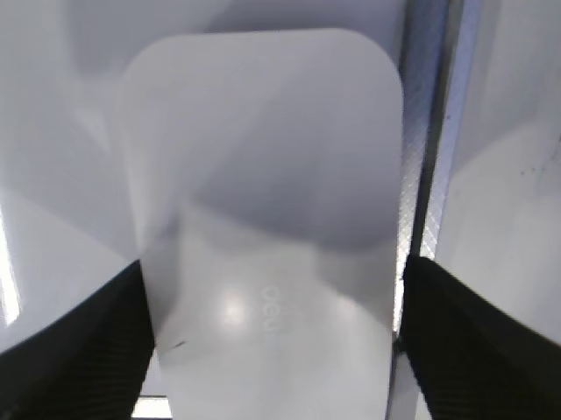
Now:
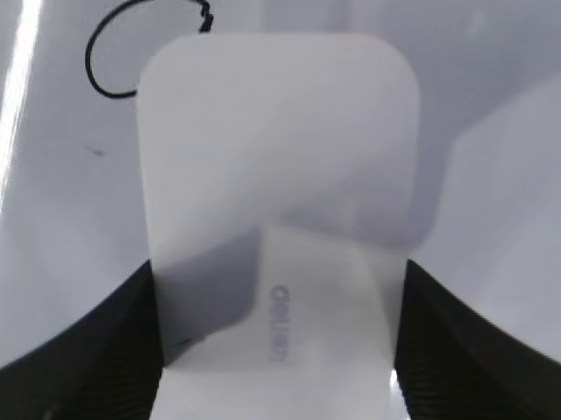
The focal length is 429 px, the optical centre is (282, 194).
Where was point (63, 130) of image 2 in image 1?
out of view
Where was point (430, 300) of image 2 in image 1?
on the gripper
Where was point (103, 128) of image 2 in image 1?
out of view
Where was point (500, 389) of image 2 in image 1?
on the gripper
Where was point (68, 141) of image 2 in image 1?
out of view
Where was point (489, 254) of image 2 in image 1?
out of view
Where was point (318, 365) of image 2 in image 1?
out of view
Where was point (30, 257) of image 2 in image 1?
out of view
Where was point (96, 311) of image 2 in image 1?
on the gripper
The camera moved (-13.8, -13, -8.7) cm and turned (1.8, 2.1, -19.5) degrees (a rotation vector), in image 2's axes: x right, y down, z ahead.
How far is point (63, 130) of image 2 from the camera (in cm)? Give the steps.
Match in image 1: out of view, so can't triangulate
Depth by eye ≈ 17.3 cm
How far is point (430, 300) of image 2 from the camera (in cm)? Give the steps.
Match in image 1: it moves with the camera, so can't triangulate
Depth by eye ≈ 9.1 cm
